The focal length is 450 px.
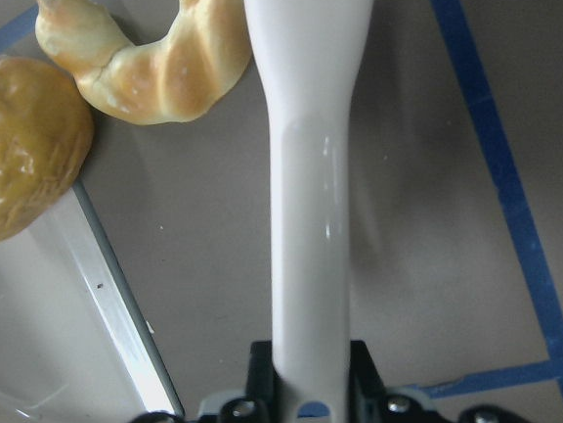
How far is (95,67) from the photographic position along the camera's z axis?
201 millimetres

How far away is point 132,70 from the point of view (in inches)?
7.66

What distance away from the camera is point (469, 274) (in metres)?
0.20

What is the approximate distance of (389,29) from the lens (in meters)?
0.18

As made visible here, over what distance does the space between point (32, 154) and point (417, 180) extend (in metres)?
0.16

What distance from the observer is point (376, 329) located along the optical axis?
217 mm

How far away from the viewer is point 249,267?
226 mm

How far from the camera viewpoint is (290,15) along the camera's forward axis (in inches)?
4.93

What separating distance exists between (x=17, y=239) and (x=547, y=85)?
0.913 feet

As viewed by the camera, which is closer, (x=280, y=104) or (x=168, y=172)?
(x=280, y=104)

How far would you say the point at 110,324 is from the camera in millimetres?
260

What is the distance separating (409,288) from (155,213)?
0.426 ft

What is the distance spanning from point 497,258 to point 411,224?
1.49 inches

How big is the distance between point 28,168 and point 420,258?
6.86 inches

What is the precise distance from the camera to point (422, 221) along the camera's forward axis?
0.20m

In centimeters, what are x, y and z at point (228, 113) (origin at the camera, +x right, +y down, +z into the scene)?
(-2.5, -4.6, 20.9)

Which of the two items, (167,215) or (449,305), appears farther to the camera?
(167,215)

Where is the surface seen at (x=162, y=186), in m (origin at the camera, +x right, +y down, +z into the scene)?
(-0.060, -0.013, 0.228)

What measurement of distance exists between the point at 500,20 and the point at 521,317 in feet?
0.40

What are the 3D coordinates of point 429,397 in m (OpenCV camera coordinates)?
(0.071, 0.089, 0.219)

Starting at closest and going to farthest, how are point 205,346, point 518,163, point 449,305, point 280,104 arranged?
point 280,104 < point 518,163 < point 449,305 < point 205,346

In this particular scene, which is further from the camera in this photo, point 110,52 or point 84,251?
point 84,251

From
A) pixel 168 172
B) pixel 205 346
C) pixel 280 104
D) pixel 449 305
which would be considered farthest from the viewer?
pixel 205 346
